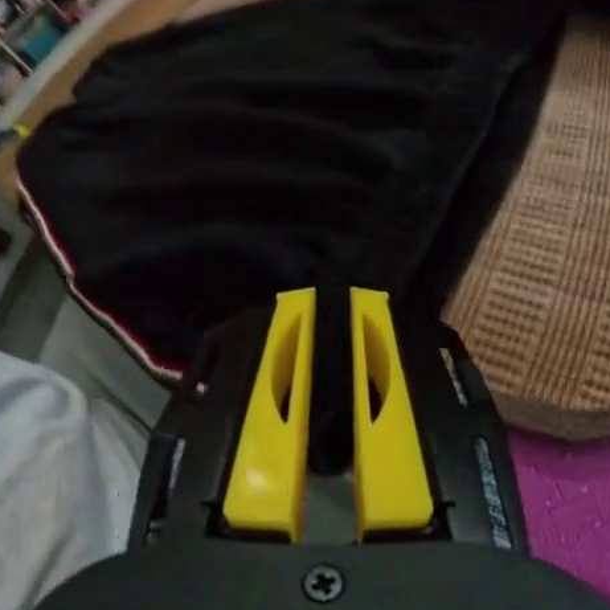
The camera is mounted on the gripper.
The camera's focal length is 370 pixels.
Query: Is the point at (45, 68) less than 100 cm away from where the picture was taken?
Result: No
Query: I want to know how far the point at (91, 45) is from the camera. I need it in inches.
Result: About 39.7 in
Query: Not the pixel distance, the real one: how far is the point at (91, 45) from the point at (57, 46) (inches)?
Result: About 53.1 in
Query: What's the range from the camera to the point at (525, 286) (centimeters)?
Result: About 18.3 cm
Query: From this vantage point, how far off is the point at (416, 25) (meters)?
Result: About 0.298 m
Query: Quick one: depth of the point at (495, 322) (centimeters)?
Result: About 18.4 cm
